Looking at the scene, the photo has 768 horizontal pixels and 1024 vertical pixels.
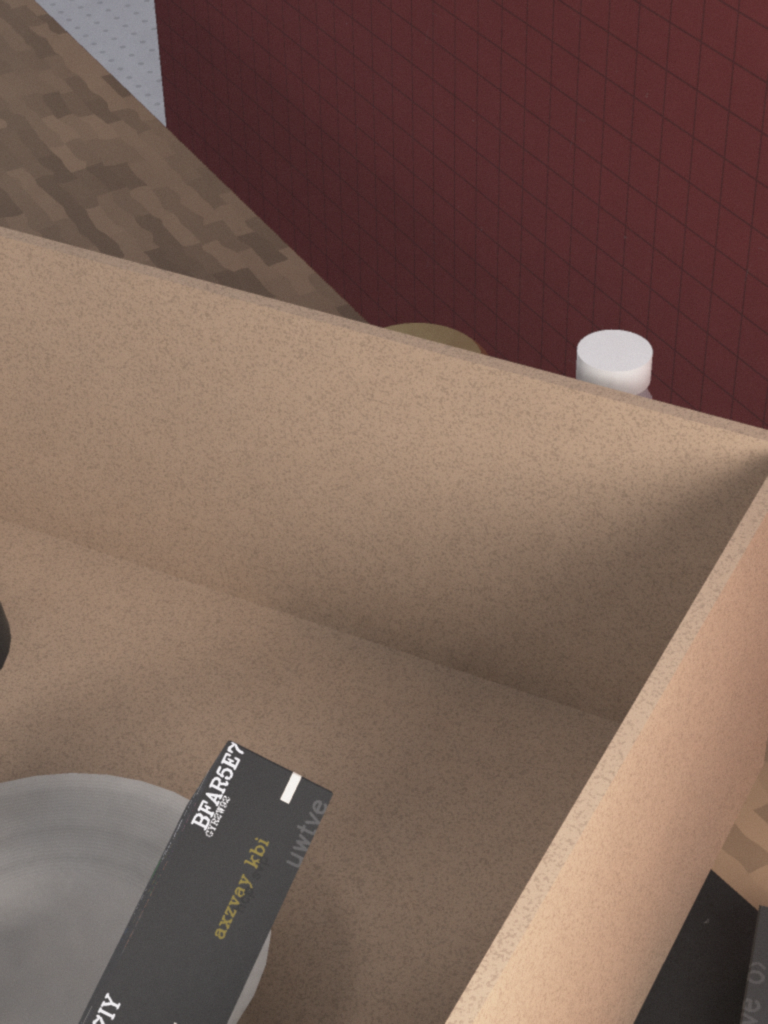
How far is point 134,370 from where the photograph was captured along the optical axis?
88.3cm

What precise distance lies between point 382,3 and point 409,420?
636mm

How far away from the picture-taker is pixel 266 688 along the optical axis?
0.890 m

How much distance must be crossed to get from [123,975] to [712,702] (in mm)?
234

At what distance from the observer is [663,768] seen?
67.5 centimetres

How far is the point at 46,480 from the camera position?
95.5 centimetres

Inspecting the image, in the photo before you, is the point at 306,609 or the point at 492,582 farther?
the point at 306,609

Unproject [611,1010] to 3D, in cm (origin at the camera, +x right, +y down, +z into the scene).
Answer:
(8.0, 17.5, 70.6)

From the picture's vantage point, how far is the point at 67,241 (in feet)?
3.938

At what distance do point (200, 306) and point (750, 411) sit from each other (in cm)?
41.4

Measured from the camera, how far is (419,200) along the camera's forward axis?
1.428m

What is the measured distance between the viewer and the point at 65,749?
863mm

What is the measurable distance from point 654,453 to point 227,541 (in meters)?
0.230

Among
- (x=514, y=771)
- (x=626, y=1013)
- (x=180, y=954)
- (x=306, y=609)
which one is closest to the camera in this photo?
(x=180, y=954)

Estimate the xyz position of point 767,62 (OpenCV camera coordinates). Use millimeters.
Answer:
(195, -229, 1026)

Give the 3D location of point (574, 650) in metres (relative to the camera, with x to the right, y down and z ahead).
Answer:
(0.081, 0.059, 0.856)

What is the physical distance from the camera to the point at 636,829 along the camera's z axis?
2.174ft

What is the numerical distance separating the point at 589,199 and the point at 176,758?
1.690 feet

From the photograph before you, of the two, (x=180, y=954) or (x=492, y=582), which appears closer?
(x=180, y=954)

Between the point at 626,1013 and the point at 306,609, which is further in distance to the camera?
the point at 306,609

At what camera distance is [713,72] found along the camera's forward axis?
106.9cm

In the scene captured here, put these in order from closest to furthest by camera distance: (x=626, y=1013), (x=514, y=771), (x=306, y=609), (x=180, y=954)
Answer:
1. (x=180, y=954)
2. (x=626, y=1013)
3. (x=514, y=771)
4. (x=306, y=609)

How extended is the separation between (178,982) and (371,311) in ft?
3.254
